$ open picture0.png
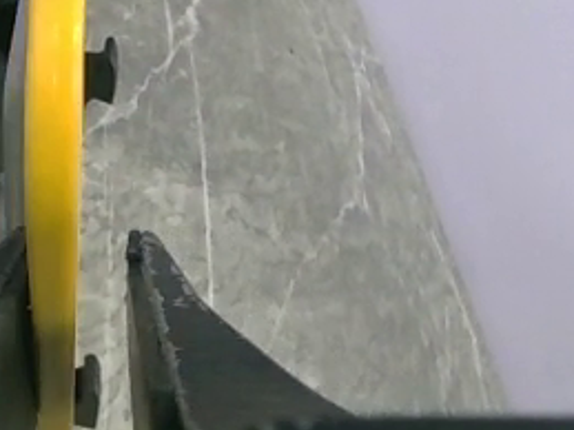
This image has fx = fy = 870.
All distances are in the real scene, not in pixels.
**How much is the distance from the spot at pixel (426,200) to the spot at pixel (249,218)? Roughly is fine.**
35 cm.

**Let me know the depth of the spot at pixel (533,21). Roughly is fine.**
85 cm.

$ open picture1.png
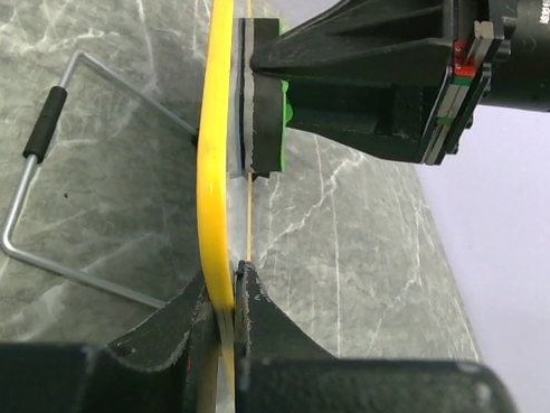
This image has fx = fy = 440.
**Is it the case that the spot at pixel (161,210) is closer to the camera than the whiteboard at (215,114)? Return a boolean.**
False

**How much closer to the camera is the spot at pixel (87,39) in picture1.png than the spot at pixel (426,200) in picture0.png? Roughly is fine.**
51 cm.

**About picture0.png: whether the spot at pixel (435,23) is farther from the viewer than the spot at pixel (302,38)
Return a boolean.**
True

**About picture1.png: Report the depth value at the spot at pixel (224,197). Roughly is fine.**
9 cm.

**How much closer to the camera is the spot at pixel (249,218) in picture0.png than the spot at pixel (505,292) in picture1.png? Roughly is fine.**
27 cm.

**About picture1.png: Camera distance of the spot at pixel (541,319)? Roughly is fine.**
72 cm.

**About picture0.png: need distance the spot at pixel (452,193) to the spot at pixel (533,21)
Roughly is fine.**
18 cm.

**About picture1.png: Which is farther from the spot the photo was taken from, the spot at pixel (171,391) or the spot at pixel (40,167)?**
The spot at pixel (40,167).

